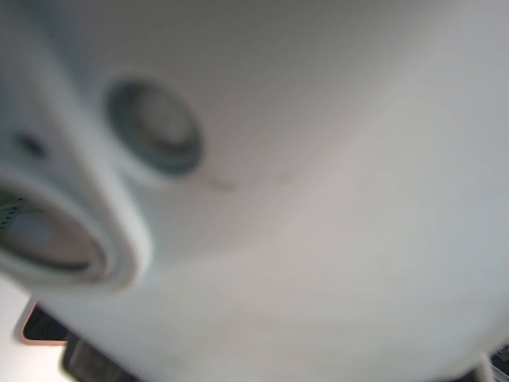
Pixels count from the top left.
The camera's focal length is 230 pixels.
Prompt: What's the planar correction from the current tool axis to the phone at pixel (43, 331), in cm?
Response: Left: 24.8 cm and down: 15.3 cm

Prompt: Robot, how far forward along the tool axis is the phone at pixel (43, 331) from your fingertips, in cm?
Response: 9.6 cm

